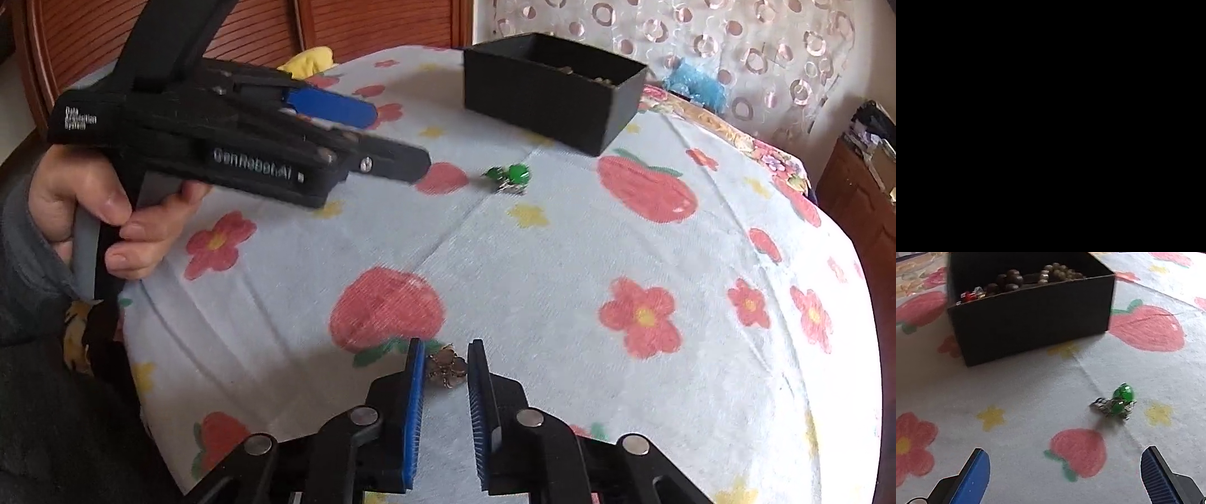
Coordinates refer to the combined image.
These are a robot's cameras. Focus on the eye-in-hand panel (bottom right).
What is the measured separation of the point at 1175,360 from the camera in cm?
20.4

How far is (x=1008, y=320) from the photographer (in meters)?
0.185

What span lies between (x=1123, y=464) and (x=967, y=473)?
0.093 metres

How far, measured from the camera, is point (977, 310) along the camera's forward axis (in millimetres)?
170

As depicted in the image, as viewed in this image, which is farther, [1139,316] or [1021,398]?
[1139,316]

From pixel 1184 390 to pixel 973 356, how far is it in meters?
0.163

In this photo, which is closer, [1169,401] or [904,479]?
[904,479]

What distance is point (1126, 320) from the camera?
241mm

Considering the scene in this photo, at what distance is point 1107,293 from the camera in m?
0.197

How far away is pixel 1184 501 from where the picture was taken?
0.233 ft

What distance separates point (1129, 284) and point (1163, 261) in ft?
0.394

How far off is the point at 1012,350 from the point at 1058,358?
3.7 cm

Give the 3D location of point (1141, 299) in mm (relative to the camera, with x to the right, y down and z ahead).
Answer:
(97, -86, 268)

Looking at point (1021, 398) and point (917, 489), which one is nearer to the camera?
point (917, 489)

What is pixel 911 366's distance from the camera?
20.9 cm

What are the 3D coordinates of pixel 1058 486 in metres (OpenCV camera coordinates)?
(0.004, 0.060, 0.139)

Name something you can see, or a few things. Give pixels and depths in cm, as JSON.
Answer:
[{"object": "black box", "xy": [1030, 307], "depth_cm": 18.3}, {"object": "strawberry-print cloth", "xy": [1024, 436], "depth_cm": 16.2}]

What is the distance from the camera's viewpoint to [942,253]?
44.95 inches
